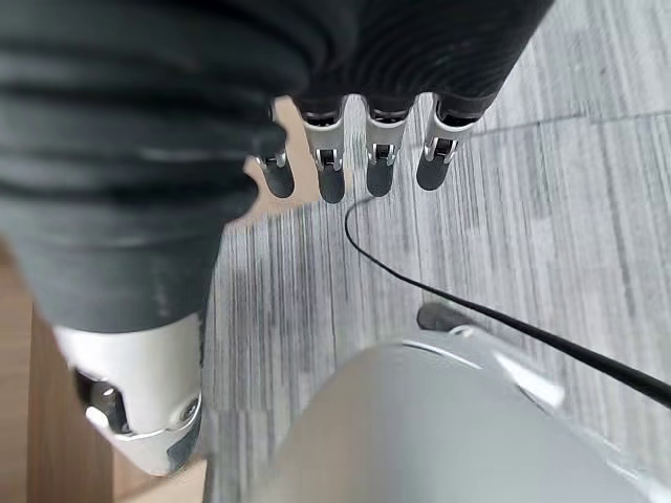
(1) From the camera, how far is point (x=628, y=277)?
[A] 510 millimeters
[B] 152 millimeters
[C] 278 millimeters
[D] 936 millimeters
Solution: [A]
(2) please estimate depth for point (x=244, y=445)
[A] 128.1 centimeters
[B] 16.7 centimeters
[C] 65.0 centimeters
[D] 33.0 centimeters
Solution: [C]
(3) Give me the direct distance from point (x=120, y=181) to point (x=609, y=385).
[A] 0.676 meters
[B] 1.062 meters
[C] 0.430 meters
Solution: [A]
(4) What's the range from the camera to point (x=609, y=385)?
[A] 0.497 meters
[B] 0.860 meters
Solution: [A]
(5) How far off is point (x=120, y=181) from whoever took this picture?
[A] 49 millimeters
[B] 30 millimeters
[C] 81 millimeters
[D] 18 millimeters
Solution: [A]
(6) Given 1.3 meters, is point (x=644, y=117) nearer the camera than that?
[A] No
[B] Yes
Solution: [B]
